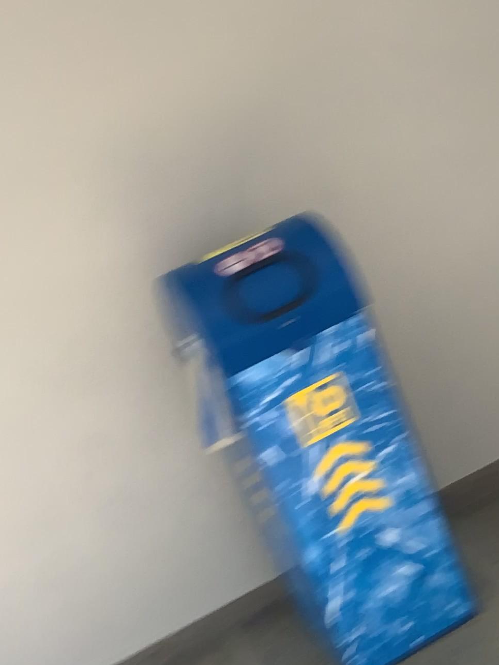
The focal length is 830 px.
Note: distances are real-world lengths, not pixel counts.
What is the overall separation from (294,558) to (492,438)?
95 centimetres

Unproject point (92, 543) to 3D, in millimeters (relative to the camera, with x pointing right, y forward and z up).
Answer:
(-436, 2326, -587)

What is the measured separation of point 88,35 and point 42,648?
166cm

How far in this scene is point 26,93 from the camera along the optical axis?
2.10m

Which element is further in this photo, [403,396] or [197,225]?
[403,396]

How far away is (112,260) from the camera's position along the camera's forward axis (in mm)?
2225

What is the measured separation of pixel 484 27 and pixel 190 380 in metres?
1.34

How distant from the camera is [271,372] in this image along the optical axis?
185 centimetres

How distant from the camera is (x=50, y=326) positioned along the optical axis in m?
2.20

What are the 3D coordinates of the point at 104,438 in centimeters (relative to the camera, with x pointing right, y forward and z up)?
(-40, 229, -29)

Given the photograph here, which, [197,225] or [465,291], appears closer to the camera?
[197,225]

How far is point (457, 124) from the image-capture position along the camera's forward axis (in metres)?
2.44

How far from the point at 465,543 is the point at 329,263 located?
99 cm

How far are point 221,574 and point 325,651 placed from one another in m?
0.41

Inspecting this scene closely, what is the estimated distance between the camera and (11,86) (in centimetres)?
209

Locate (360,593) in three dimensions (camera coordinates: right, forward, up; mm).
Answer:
(266, 2010, -627)

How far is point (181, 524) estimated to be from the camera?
240 centimetres

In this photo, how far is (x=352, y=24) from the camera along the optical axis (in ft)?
7.56

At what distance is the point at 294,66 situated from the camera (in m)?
2.28

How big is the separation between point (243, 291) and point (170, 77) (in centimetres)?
71
